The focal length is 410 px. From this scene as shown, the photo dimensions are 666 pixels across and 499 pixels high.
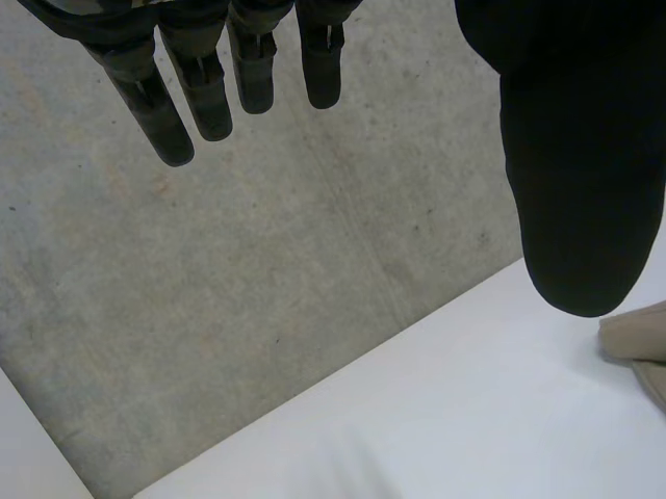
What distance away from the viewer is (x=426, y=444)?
44.7cm

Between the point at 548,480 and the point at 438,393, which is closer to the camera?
the point at 548,480

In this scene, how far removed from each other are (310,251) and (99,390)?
1.288 feet

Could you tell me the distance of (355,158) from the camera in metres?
0.698

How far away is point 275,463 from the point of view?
21.41 inches

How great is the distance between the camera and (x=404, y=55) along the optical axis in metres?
0.707

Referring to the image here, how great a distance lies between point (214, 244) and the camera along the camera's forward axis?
651mm

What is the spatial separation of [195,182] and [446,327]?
0.466 m

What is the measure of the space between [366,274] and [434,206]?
176 mm

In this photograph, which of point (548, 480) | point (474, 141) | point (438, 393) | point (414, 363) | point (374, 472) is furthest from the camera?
point (474, 141)

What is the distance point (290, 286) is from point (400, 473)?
0.345 metres

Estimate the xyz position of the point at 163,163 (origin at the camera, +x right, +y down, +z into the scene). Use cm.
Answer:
(-26.1, -13.7, 62.4)

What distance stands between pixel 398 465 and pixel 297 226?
15.32 inches

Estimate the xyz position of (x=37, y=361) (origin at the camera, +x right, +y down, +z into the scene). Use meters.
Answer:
(-0.439, 0.161, 0.600)

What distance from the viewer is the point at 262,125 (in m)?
0.657

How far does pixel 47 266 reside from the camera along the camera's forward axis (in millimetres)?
594

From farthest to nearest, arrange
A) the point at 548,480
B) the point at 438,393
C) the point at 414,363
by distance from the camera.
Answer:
1. the point at 414,363
2. the point at 438,393
3. the point at 548,480

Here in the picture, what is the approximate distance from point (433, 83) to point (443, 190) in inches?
7.51

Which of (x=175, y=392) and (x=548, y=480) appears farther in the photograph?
(x=175, y=392)

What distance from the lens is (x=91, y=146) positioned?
59.8 cm

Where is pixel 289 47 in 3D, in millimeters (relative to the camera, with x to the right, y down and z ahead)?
(-72, -335, 660)

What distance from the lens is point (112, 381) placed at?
24.68 inches

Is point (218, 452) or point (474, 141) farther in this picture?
point (474, 141)
